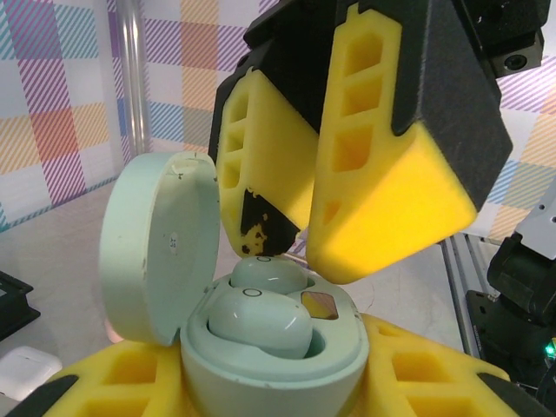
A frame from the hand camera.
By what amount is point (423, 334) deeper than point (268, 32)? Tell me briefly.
By about 315 mm.
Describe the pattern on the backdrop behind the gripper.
It has a plaid pattern of striped squares in colours such as purple, orange and blue.
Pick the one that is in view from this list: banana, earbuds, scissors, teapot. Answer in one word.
Earbuds
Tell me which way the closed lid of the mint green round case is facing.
The lid of the mint green case is not closed; it is standing open.
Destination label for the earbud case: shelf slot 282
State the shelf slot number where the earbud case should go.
The earbud case should go in shelf slot 282.
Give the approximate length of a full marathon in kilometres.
About 42 kilometres
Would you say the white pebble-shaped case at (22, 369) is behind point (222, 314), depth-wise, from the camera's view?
yep
